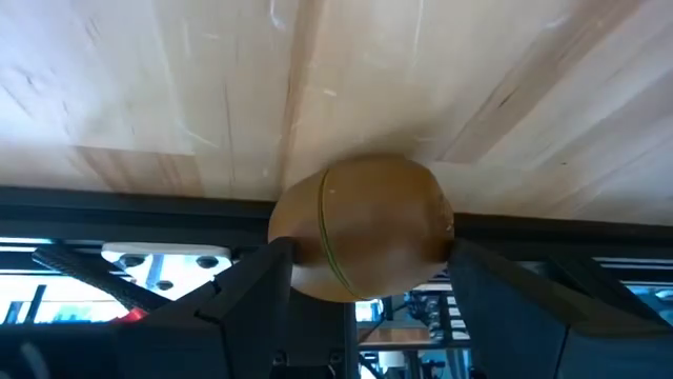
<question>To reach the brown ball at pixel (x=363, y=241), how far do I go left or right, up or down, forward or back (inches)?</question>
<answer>0.1 in to the left, then 0.3 in up, then 0.2 in back</answer>
